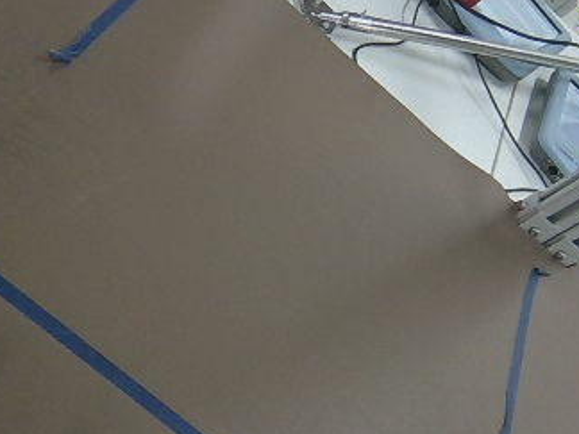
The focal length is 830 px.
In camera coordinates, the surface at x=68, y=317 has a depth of 43.3 centimetres.
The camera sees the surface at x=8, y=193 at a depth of 44.9 centimetres.
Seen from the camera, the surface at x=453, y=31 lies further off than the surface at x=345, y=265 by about 51.2 centimetres.
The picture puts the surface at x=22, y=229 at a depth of 44.4 centimetres.
